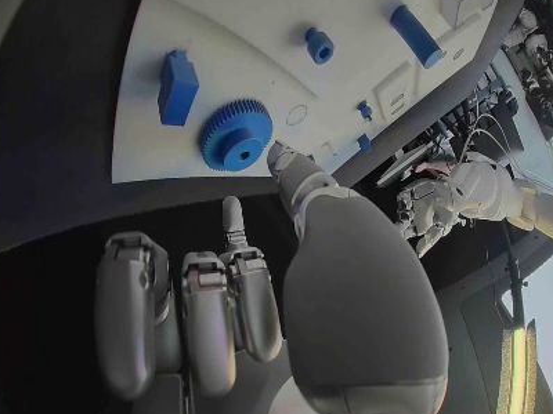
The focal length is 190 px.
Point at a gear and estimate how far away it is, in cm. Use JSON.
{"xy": [234, 134], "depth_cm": 12.4}
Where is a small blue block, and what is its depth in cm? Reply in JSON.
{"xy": [177, 86], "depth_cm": 6.1}
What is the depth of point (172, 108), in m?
0.067
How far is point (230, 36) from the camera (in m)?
0.074
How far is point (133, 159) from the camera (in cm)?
10.2
